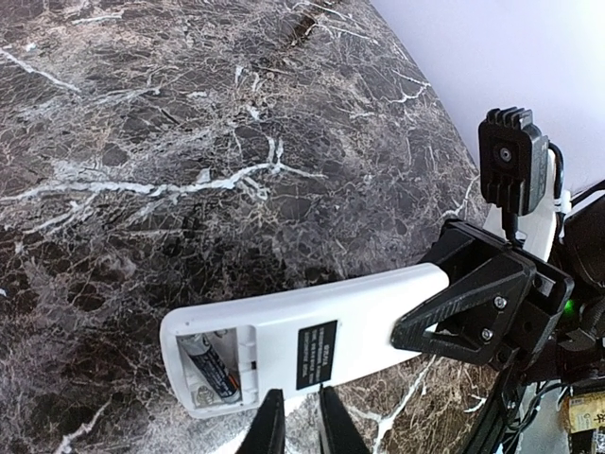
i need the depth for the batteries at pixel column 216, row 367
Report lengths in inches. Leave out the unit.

4.6

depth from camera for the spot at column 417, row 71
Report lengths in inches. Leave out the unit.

18.7

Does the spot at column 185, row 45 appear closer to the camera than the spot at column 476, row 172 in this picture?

yes

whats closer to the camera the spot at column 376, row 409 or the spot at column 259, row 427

spot at column 259, row 427

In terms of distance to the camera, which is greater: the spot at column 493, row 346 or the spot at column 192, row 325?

spot at column 493, row 346

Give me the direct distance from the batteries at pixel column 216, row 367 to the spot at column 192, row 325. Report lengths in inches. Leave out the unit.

1.0

